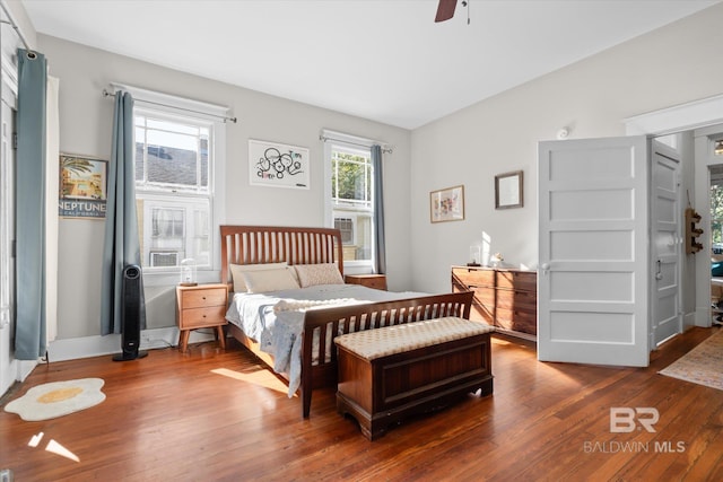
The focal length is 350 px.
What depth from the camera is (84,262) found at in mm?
3479

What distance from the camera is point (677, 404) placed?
2.39 metres

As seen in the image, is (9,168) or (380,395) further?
(9,168)

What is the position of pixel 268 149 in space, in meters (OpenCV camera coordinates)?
(-1.21, -1.19, 4.53)

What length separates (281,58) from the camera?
3.71 m

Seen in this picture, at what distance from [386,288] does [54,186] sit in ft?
13.4

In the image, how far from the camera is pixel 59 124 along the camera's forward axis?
336 centimetres

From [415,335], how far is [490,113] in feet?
11.8

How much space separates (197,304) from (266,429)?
1.92 meters

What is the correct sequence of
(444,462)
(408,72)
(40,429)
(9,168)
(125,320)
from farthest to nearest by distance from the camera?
(408,72), (125,320), (9,168), (40,429), (444,462)

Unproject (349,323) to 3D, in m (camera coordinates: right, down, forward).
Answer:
(-0.09, 0.60, 2.53)

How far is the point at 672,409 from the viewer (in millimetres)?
2330

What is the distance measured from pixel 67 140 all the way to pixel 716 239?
1208 centimetres

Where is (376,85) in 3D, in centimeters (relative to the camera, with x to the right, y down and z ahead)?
(19, -193, 431)

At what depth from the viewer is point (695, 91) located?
3.00 metres

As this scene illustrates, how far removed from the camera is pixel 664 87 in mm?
3166

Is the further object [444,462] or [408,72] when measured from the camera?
[408,72]

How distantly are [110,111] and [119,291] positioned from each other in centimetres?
186

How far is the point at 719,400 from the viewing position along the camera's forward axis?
244 centimetres

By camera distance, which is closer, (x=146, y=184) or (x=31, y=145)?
(x=31, y=145)

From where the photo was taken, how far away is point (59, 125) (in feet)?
11.0

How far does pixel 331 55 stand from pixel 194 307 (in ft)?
9.78

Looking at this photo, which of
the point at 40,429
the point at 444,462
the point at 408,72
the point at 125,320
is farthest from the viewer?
the point at 408,72
